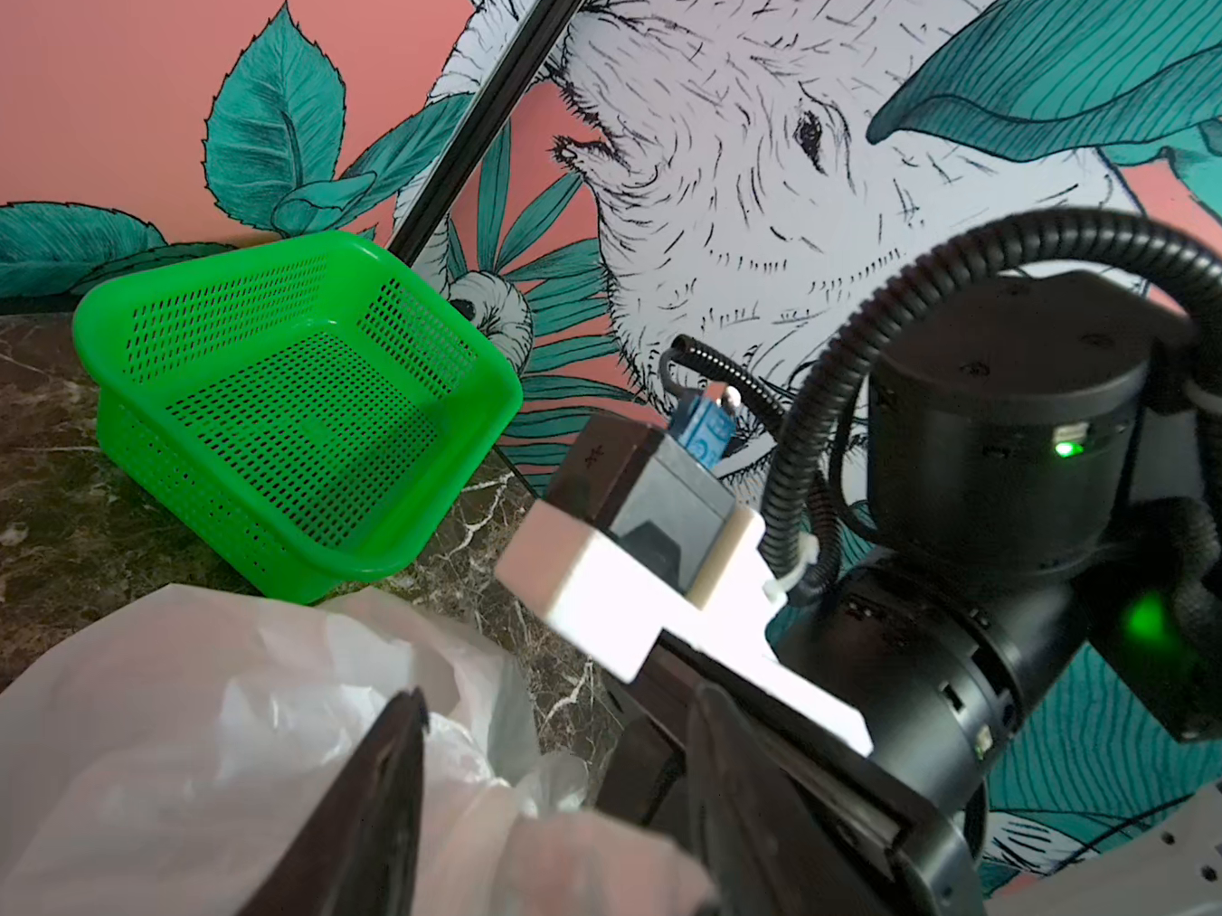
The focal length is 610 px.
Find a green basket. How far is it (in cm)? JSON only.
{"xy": [306, 399], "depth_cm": 58.7}
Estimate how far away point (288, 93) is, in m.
0.56
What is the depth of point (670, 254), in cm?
70.7
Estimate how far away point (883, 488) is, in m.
0.17
